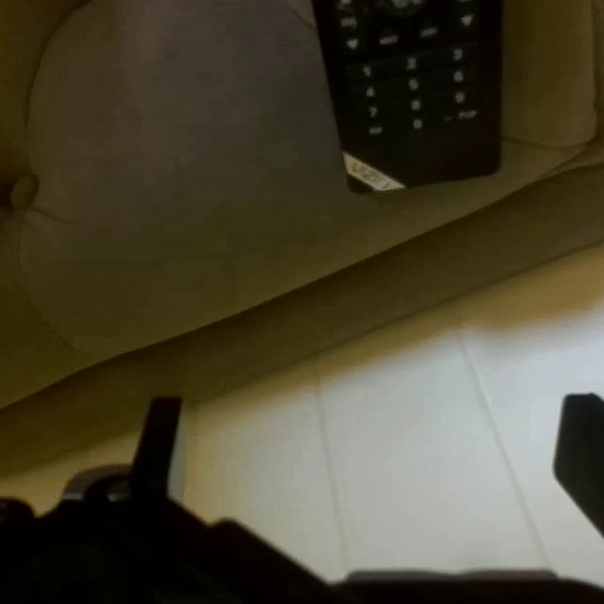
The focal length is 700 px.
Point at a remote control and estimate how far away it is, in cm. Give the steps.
Location: (418, 90)
Opposite edges: (330, 89), (500, 89)
Apparent size = 500 - 330 = 170 px
True size ≈ 5.5 cm
Distance = focal length * true size / apparent size = 700 * 5.5 / 170 = 22.6 cm
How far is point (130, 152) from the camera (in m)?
0.297
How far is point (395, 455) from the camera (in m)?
0.348
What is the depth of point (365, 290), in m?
0.367
